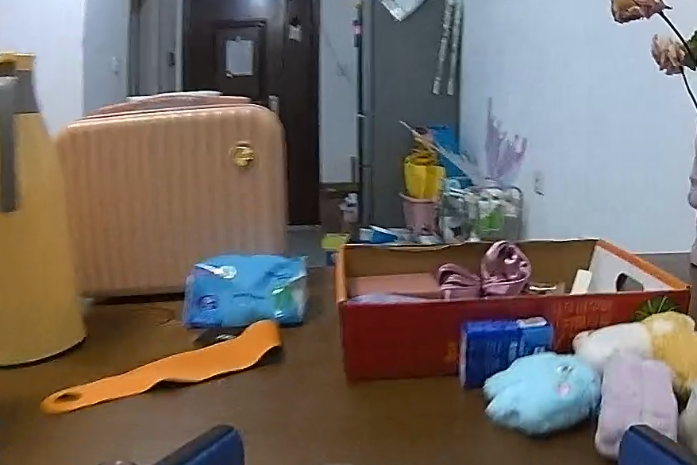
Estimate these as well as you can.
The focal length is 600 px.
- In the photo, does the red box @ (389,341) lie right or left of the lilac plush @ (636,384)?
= left
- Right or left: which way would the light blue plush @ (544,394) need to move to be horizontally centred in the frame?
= left
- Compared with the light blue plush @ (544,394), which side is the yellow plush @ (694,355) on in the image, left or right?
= right
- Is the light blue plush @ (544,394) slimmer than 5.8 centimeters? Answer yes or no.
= No
